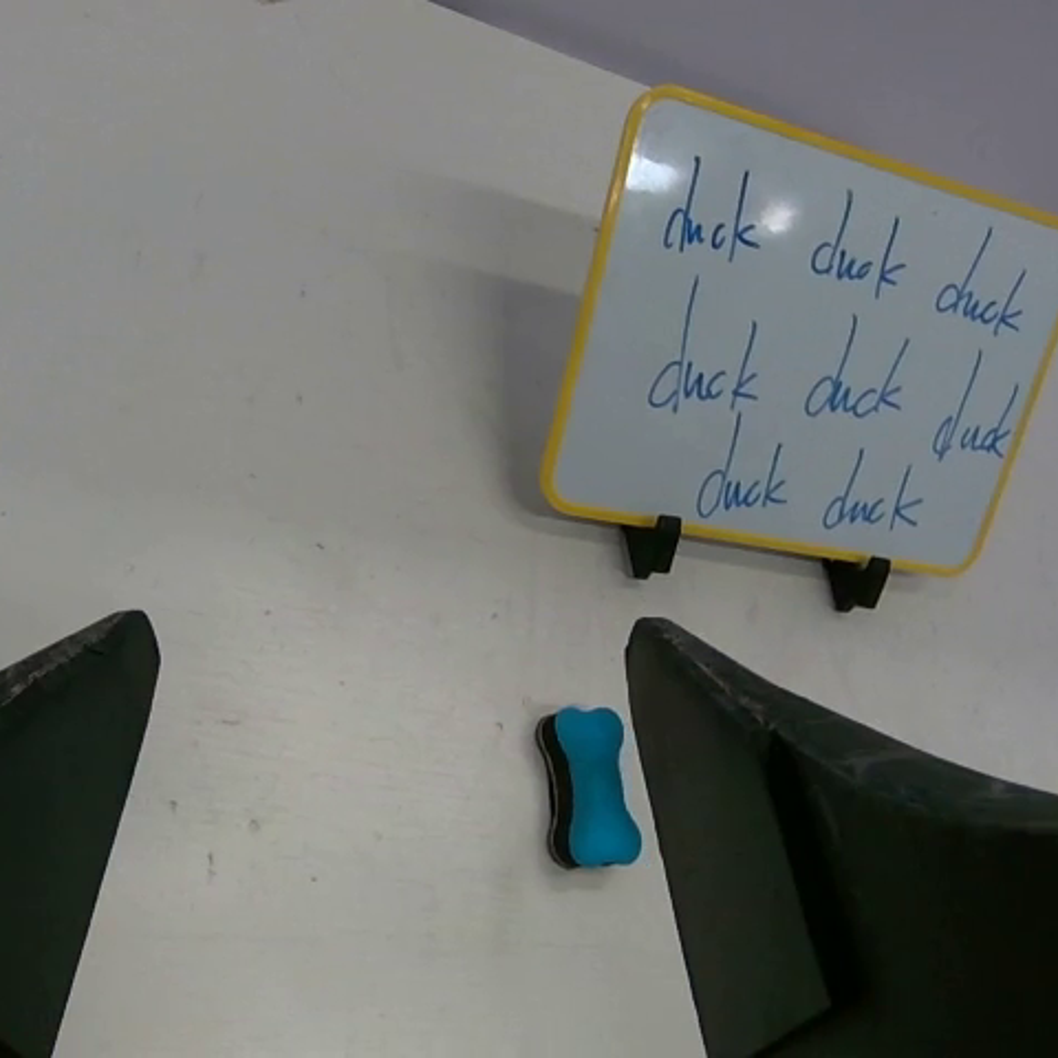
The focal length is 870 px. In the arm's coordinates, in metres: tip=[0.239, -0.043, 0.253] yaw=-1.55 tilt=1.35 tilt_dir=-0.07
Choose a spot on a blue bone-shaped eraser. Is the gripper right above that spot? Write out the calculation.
Blue bone-shaped eraser: pixel (594, 832)
Going straight down, the gripper lands at: (191, 819)
Error right in the image ≈ 0.174 m
Error up in the image ≈ 0.000 m
Image right, in the arm's axes = (cos(yaw), sin(yaw)) = (cos(-1.55), sin(-1.55)) = (0.021, -1.000)
Image up, in the arm's axes = (-sin(yaw), cos(yaw)) = (1.000, 0.021)
Move = error right × image right + error up × image up = 0.174 × (0.021, -1.000) + 0.000 × (1.000, 0.021) = (0.004, -0.174) m
New position = tip + move = (0.239, -0.043) + (0.004, -0.174) = (0.243, -0.217) m
Distance to move = √(0.004² + (-0.174)²) = 0.174 m
Lined up (within 0.02 m)? 0.174 ≥ 0.02, so no
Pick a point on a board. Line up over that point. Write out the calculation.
Board: pixel (818, 329)
Going straight down, the gripper lands at: (191, 819)
Error right in the image ≈ 0.284 m
Error up in the image ≈ 0.250 m
Image right, in the arm's axes = (cos(yaw), sin(yaw)) = (cos(-1.55), sin(-1.55)) = (0.021, -1.000)
Image up, in the arm's axes = (-sin(yaw), cos(yaw)) = (1.000, 0.021)
Move = error right × image right + error up × image up = 0.284 × (0.021, -1.000) + 0.250 × (1.000, 0.021) = (0.256, -0.279) m
New position = tip + move = (0.239, -0.043) + (0.256, -0.279) = (0.495, -0.322) m
Distance to move = √(0.256² + (-0.279)²) = 0.379 m
Lined up before moving (within 0.02 m)? 0.379 ≥ 0.02, so no
